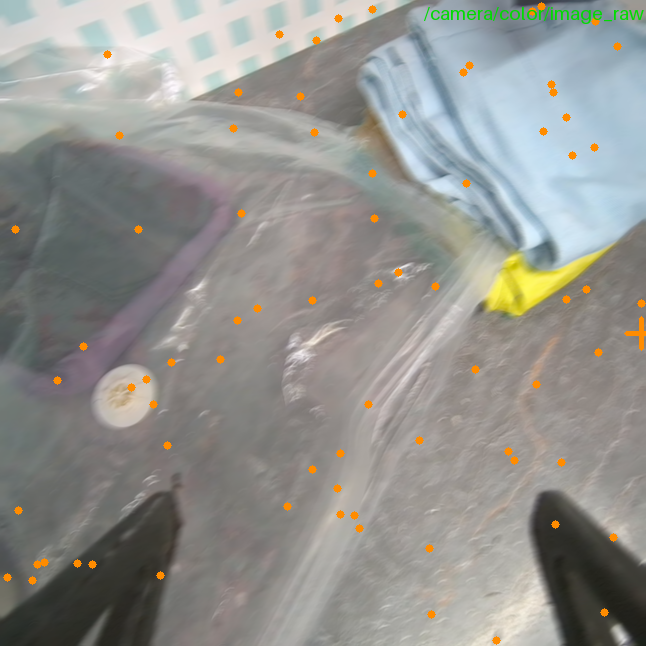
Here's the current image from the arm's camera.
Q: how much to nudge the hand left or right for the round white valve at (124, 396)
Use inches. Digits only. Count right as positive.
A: -8.4
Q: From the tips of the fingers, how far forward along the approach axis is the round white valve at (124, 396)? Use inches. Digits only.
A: 8.5
